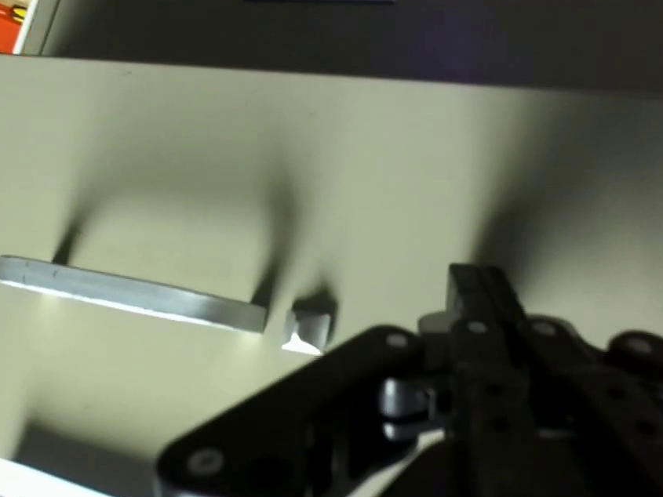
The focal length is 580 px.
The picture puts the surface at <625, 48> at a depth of 0.263 metres.
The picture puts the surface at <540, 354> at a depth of 0.115 metres.
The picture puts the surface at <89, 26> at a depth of 0.361 metres.
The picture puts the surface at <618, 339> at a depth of 0.121 metres.
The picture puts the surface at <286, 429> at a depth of 0.094 metres.
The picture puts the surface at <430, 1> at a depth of 0.297 metres.
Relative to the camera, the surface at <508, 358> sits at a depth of 0.113 metres.
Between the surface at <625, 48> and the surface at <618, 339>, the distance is 0.197 metres.
